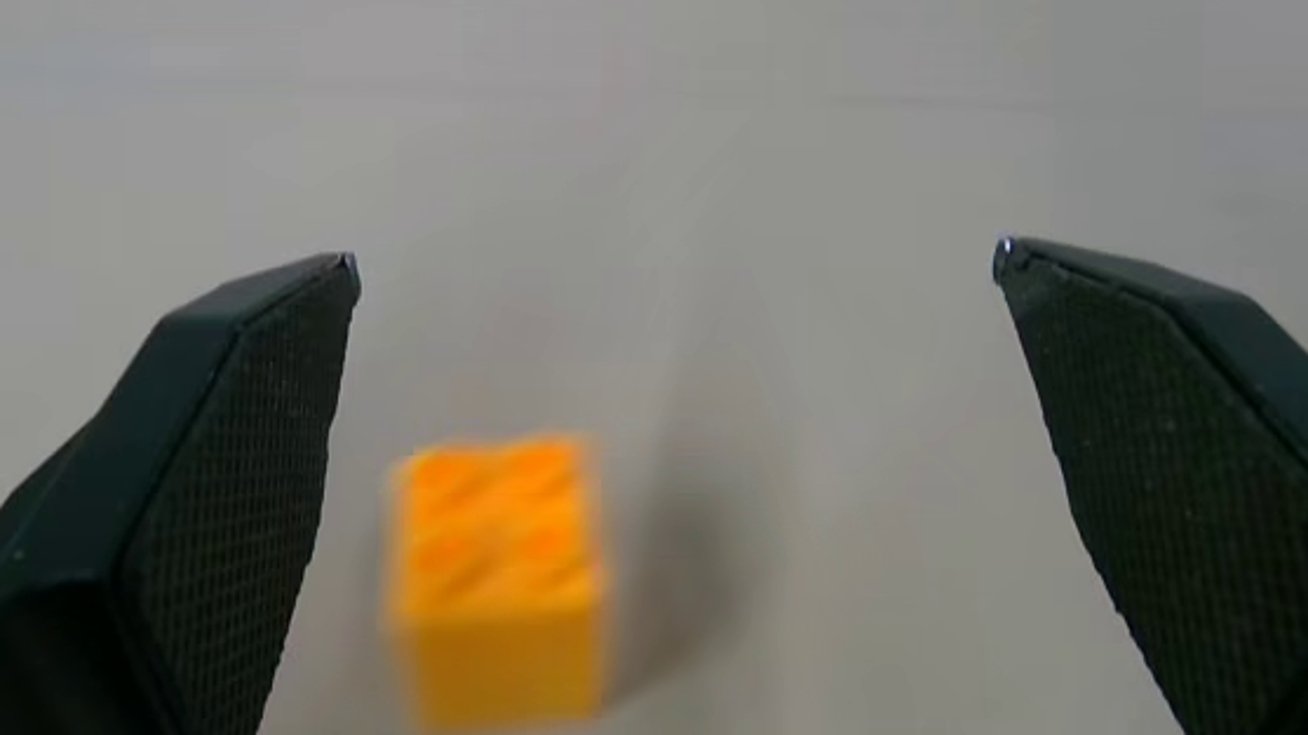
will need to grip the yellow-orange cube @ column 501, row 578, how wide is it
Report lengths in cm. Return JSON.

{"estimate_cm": 3.4}

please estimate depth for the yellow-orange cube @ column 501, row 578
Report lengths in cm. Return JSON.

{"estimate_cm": 14.3}

